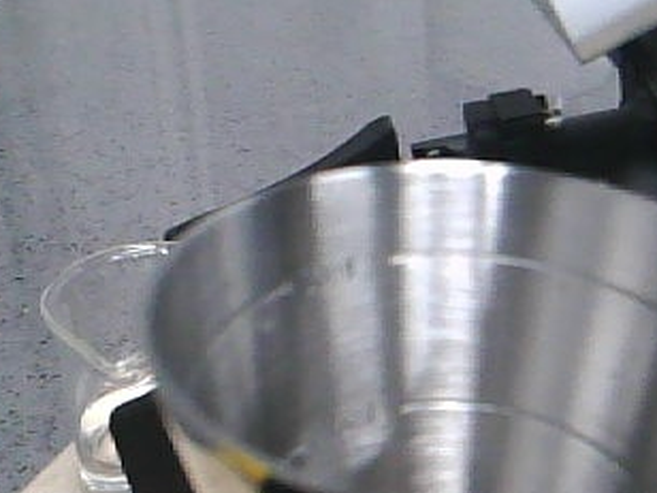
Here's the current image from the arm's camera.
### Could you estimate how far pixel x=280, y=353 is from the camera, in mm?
Estimated at 112 millimeters.

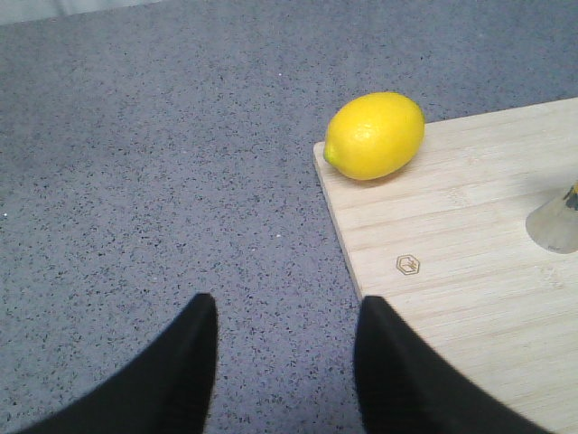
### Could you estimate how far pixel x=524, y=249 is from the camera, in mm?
Estimated at 333 millimeters.

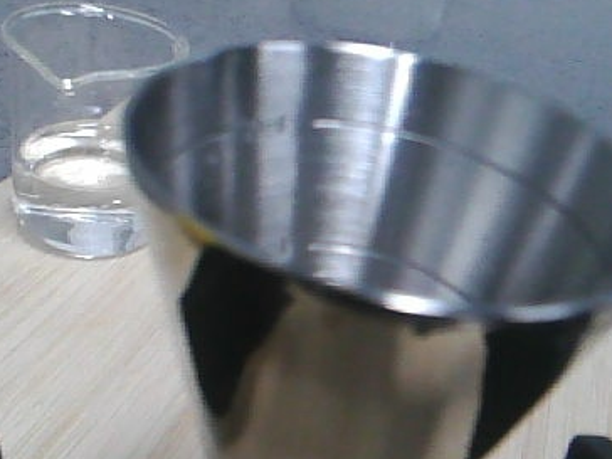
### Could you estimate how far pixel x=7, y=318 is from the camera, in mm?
Estimated at 217 millimeters.

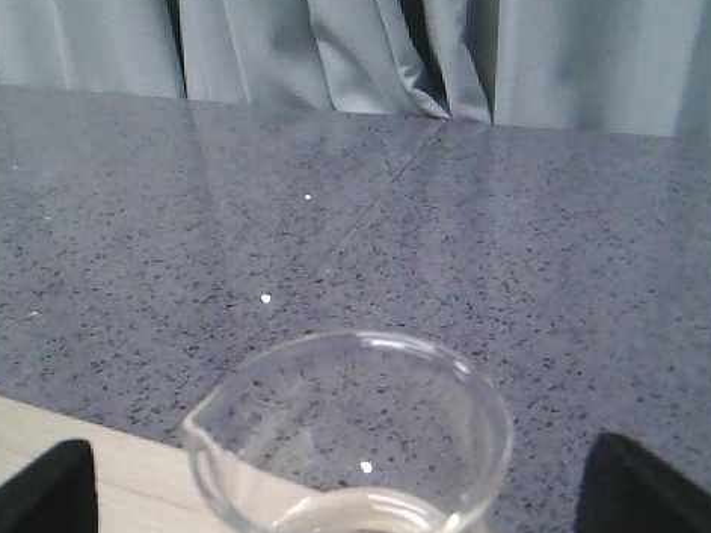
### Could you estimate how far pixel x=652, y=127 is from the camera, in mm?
Estimated at 451 millimeters.

